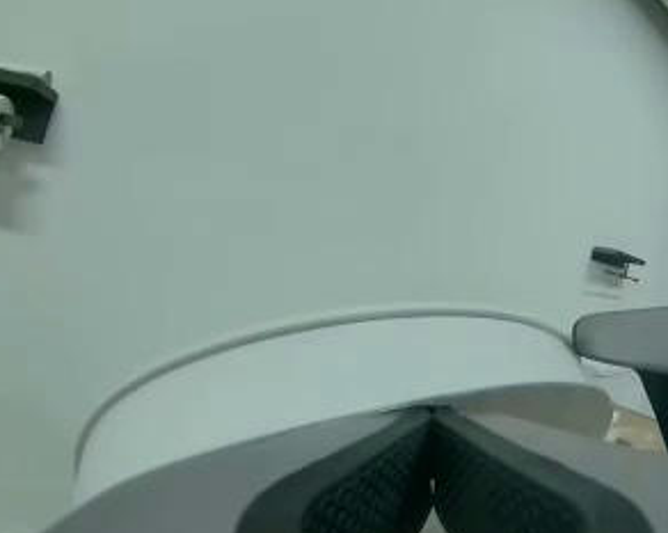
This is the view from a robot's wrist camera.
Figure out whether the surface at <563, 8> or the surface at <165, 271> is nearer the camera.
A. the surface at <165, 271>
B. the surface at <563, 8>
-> A. the surface at <165, 271>
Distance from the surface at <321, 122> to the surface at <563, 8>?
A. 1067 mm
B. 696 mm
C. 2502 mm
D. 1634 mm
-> A. 1067 mm
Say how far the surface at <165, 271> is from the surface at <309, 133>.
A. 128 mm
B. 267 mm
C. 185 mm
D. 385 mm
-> D. 385 mm
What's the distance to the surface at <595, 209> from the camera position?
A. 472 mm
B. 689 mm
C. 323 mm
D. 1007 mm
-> D. 1007 mm
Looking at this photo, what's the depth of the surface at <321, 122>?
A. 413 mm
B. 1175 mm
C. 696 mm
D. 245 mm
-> C. 696 mm
